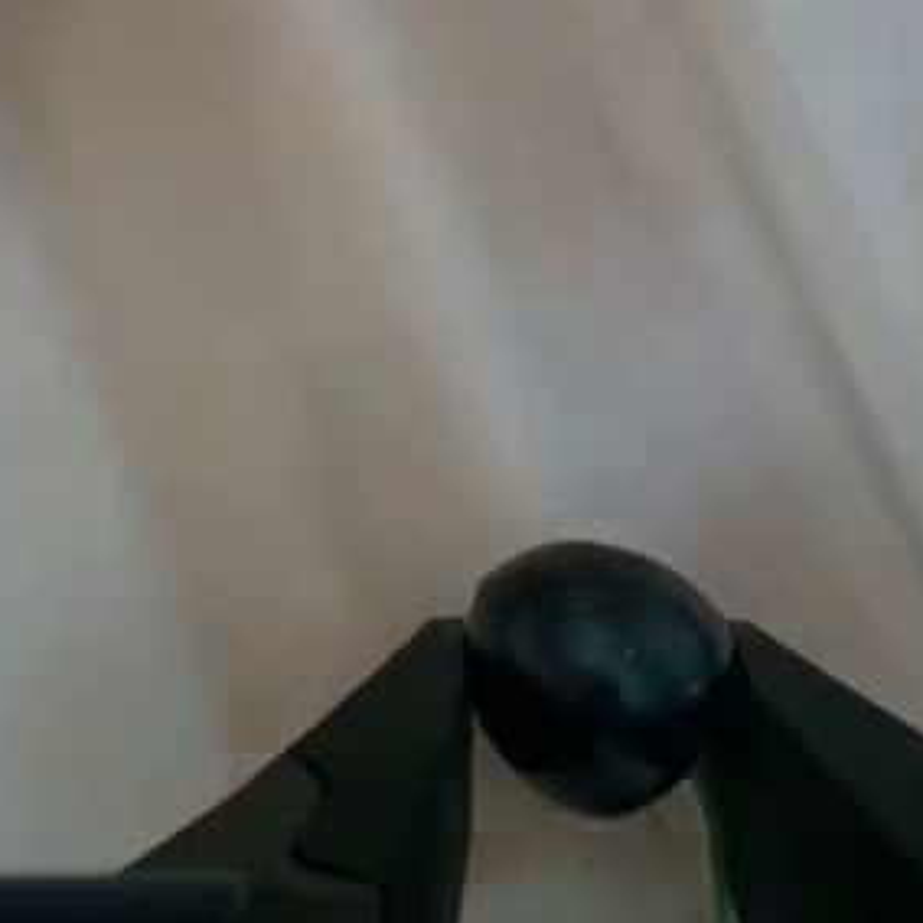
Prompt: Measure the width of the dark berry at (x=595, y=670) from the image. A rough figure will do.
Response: 22 millimeters

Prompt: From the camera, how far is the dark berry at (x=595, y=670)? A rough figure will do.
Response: 89 millimeters

